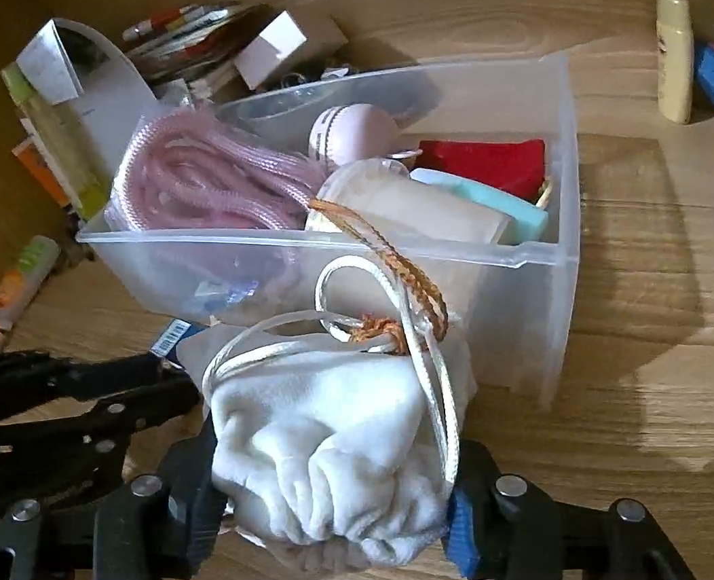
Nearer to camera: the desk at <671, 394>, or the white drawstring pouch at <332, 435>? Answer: The white drawstring pouch.
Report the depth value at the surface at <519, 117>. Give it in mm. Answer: About 219 mm.
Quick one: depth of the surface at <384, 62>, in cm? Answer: About 34.3 cm.
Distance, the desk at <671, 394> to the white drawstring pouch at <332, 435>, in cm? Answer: About 13.4 cm.
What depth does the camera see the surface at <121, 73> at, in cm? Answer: About 27.2 cm.
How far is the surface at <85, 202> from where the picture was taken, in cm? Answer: About 36.4 cm.
